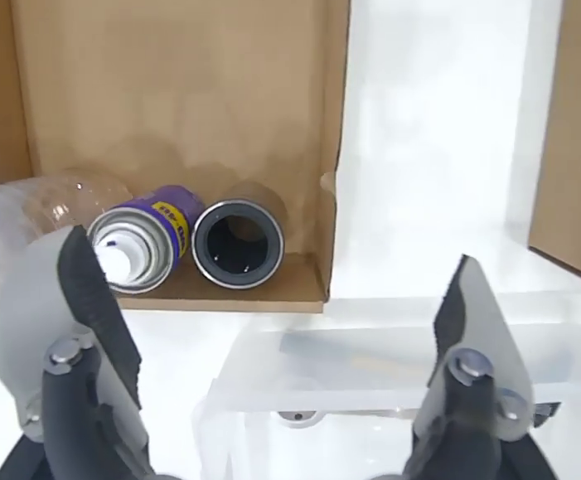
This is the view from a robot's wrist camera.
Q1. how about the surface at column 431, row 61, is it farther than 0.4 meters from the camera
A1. No.

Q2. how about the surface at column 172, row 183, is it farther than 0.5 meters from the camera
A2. No.

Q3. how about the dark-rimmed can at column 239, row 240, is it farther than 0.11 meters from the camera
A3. Yes.

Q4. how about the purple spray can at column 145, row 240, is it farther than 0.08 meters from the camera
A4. Yes.

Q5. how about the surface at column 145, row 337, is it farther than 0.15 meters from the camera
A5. Yes.

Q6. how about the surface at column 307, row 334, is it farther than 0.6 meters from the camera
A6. No.

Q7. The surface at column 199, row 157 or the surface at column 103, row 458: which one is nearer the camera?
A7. The nearer one is the surface at column 103, row 458.

